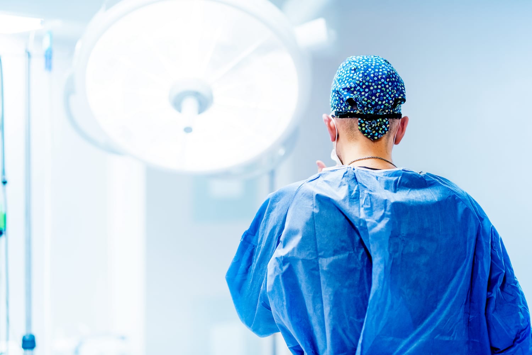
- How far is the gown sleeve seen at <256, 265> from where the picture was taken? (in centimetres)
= 166.1
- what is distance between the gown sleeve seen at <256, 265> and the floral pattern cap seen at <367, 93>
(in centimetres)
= 48.0
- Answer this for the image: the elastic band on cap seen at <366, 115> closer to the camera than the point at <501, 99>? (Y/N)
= Y
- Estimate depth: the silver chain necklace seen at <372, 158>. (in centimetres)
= 162.6
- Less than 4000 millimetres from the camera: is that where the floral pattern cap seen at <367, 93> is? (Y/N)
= Y
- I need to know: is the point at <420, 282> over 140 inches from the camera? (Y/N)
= N
